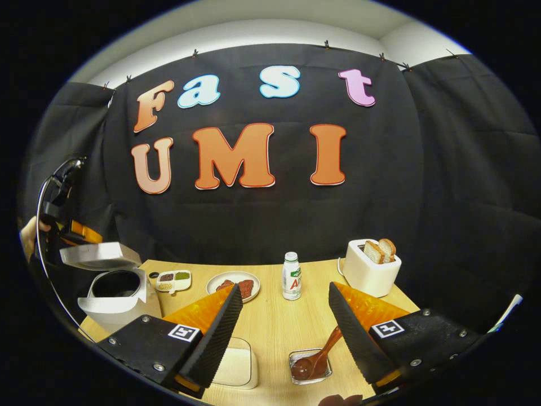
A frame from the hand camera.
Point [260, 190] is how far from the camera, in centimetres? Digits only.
80.1
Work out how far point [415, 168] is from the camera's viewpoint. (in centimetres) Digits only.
74.4
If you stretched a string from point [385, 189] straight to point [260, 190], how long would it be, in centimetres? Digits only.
62.3
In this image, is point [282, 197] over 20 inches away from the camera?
Yes.
